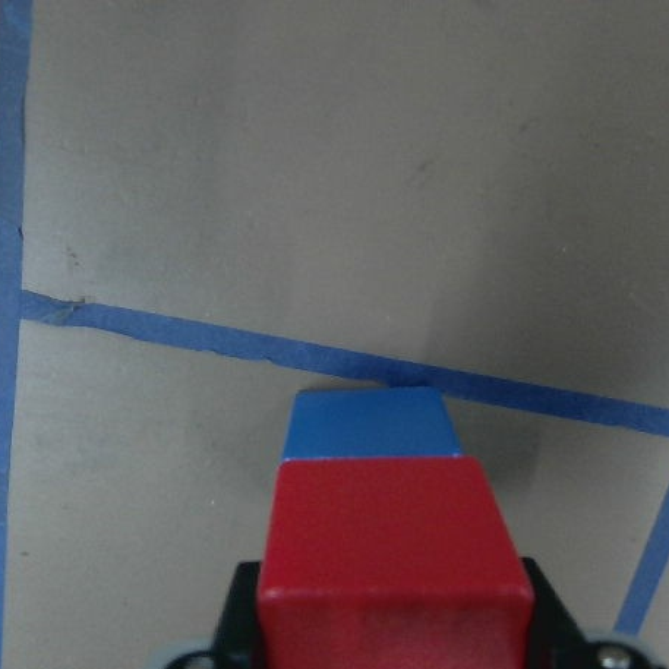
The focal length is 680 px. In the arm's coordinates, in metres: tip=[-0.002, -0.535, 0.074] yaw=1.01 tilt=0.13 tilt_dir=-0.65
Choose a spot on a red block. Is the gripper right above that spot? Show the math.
Red block: pixel (397, 593)
Where the gripper would land: (383, 596)
Error right in the picture ≈ 0.001 m
Error up in the picture ≈ 0.022 m
Picture right, in the arm's axes = (cos(yaw), sin(yaw)) = (cos(1.01), sin(1.01)) = (0.532, 0.847)
Picture up, in the arm's axes = (-sin(yaw), cos(yaw)) = (-0.847, 0.532)
Move = error right * picture right + error up * picture up = 0.001 * (0.532, 0.847) + 0.022 * (-0.847, 0.532) = (-0.018, 0.013) m
Goal = tip + move = (-0.002, -0.535) + (-0.018, 0.013) = (-0.020, -0.522) m
Distance to move = sqrt((-0.018)^2 + 0.013^2) = 0.022 m
Lined up (within 0.02 m)? 0.022 >= 0.02, so no
